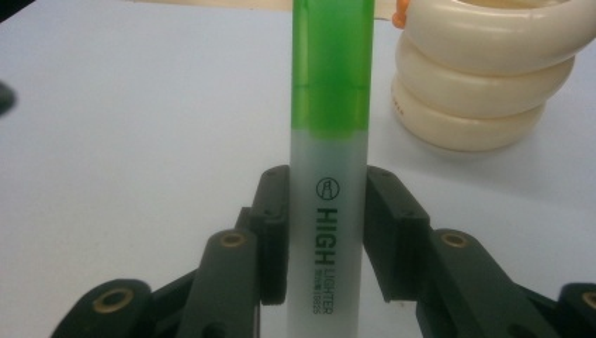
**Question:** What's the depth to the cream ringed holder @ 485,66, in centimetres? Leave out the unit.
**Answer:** 15.9

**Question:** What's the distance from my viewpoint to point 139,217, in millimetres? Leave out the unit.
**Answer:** 224

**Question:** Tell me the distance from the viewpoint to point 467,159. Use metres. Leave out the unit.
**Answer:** 0.213

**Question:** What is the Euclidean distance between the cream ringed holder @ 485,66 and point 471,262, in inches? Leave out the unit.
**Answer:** 5.3

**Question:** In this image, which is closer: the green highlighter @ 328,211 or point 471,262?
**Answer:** point 471,262

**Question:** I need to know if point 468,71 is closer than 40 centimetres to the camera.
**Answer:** yes

